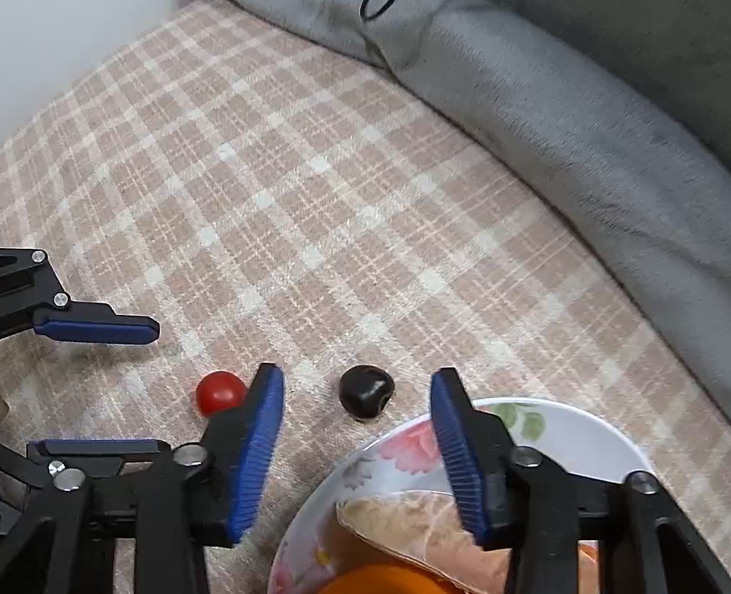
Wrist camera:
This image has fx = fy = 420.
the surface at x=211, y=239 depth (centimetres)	22.1
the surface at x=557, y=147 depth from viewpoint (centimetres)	18.8
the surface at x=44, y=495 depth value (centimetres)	5.6
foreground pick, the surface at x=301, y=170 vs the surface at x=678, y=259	surface at x=678, y=259
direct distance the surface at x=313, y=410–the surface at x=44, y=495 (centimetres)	14.0
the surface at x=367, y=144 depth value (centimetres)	23.9
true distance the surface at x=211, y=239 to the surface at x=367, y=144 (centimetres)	10.8
